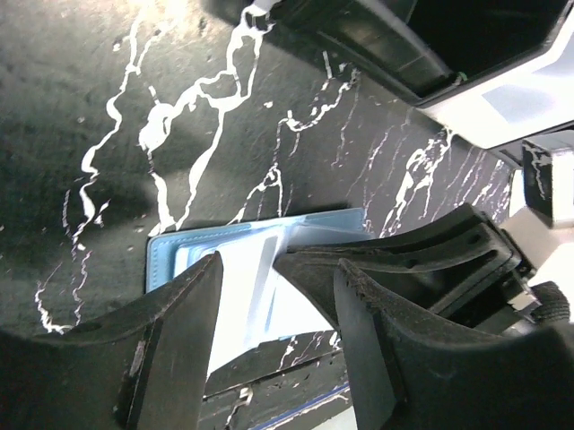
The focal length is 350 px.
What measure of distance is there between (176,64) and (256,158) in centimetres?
6.2

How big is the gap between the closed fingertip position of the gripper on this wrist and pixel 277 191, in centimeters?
6.6

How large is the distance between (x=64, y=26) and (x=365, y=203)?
0.705 feet

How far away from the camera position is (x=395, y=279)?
0.189m

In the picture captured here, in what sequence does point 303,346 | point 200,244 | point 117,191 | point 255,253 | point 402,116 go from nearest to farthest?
1. point 117,191
2. point 200,244
3. point 255,253
4. point 402,116
5. point 303,346

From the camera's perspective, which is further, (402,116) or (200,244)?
(402,116)

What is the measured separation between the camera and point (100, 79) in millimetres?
125

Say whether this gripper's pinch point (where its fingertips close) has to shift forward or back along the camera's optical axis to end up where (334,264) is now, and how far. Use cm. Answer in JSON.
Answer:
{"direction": "forward", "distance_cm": 5.4}

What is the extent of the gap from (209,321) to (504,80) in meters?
0.190

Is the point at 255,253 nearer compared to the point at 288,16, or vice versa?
the point at 288,16

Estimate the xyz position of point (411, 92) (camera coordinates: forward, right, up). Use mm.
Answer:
(186, 69, 66)

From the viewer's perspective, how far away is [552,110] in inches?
10.10

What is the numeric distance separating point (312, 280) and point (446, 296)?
0.073m

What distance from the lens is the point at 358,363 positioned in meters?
0.099

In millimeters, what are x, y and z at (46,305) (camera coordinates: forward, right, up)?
(150, -101, -38)

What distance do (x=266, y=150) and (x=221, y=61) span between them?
0.172 ft

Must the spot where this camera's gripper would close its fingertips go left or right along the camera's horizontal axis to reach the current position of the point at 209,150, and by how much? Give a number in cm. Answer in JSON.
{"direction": "left", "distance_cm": 3.2}

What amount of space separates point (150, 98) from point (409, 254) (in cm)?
14.9

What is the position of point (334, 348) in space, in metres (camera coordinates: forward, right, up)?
(0.360, 0.056, -0.134)

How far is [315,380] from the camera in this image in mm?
368

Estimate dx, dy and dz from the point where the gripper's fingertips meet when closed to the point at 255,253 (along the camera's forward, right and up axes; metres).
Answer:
(0.056, -0.013, -0.002)

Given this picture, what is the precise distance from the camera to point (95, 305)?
0.541 ft

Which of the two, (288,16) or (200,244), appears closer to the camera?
(288,16)

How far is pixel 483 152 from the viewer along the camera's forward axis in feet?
1.227

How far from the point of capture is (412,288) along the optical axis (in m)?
0.186

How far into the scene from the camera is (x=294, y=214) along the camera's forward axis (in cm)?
22.4

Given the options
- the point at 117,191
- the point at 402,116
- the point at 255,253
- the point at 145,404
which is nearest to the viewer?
the point at 145,404
